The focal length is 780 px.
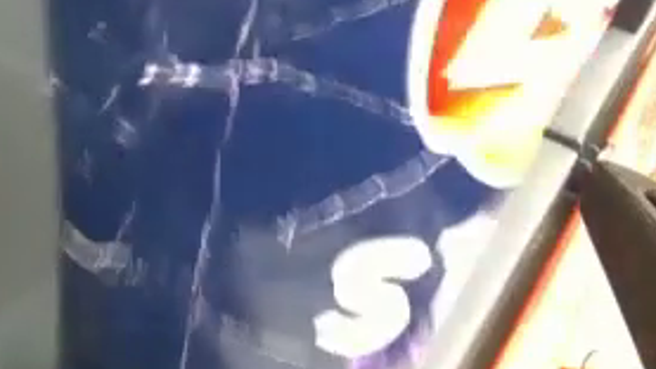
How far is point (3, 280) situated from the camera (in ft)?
0.62

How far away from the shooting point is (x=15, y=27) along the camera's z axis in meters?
0.26

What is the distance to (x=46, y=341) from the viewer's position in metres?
0.18

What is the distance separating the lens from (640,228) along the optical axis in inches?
4.46

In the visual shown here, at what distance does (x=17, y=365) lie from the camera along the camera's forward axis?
0.573 feet

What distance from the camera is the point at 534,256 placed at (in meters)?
0.25

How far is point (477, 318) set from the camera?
226 mm

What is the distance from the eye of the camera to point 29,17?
266mm
